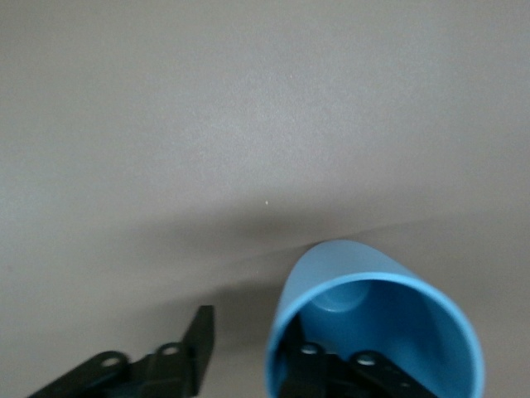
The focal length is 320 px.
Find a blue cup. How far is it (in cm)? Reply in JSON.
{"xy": [356, 300], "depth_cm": 20.0}
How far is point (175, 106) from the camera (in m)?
0.199
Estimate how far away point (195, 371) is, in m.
0.125
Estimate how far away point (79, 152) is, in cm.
20.3
